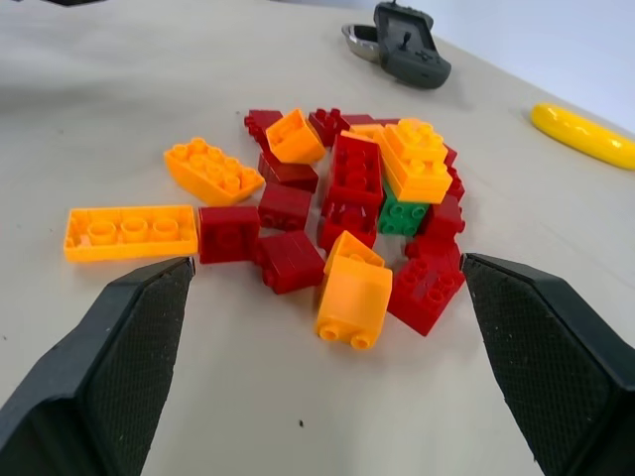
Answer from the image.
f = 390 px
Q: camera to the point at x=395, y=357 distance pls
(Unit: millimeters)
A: 190
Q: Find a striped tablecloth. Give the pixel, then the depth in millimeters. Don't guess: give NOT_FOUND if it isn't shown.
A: NOT_FOUND
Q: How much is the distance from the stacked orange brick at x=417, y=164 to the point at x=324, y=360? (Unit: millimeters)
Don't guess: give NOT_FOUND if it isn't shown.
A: 124
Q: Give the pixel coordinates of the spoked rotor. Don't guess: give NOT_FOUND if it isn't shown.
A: NOT_FOUND
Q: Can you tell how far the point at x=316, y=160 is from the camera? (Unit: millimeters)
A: 276
